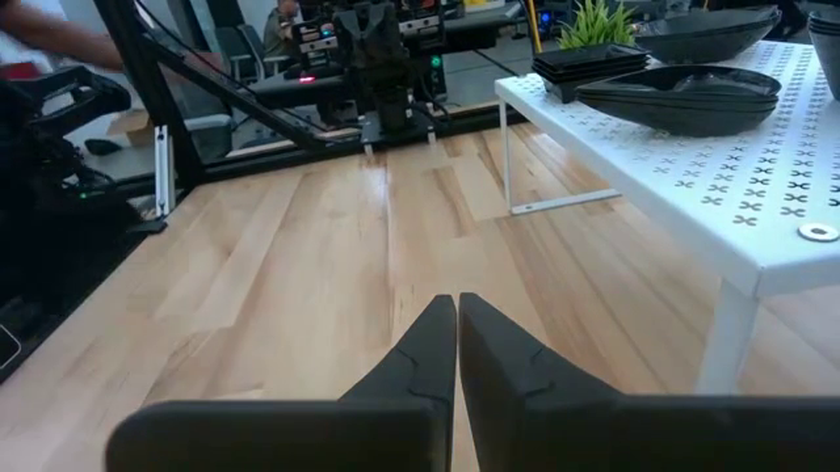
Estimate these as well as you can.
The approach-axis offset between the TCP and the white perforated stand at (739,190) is 6.0cm.
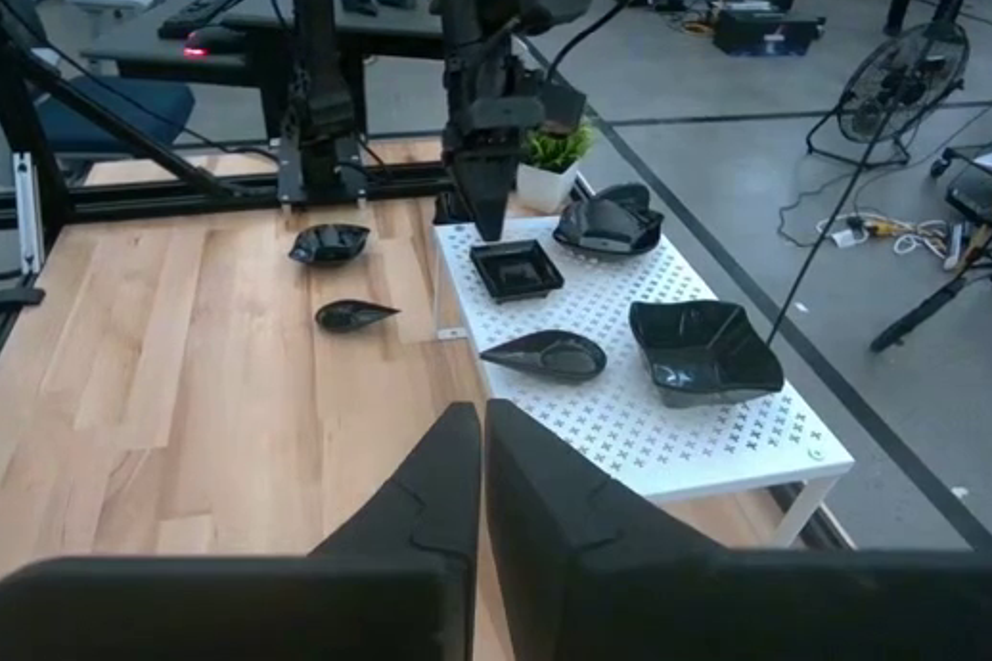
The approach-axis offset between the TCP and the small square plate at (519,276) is 41.0cm.
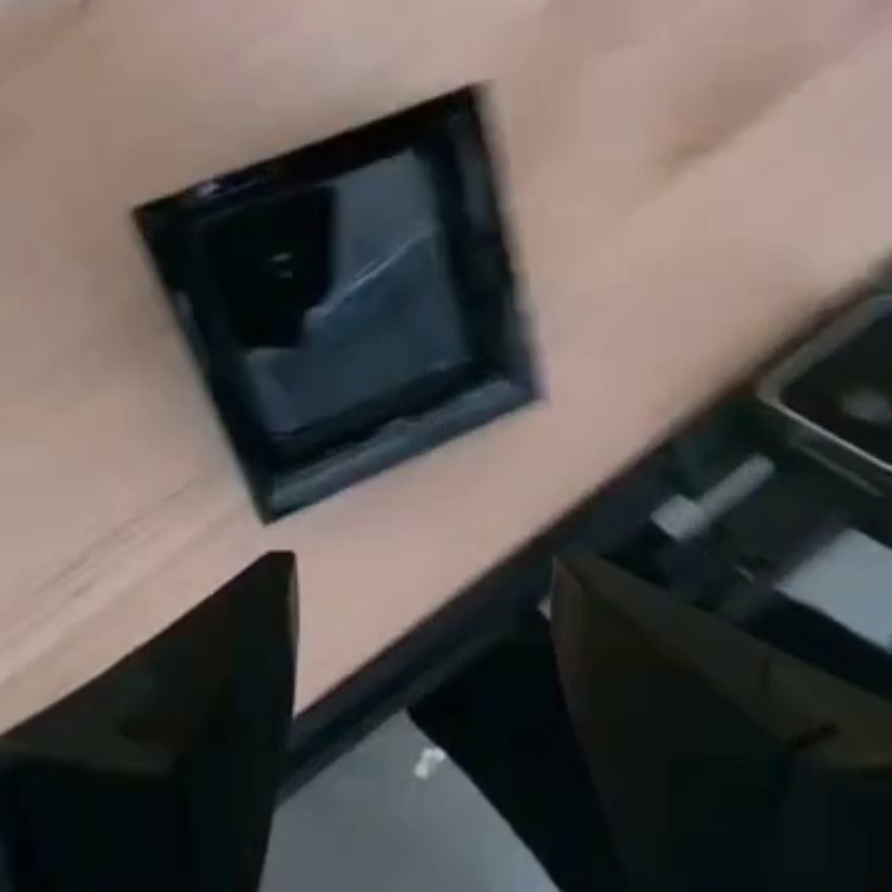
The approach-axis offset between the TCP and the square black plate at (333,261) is 4.4cm.
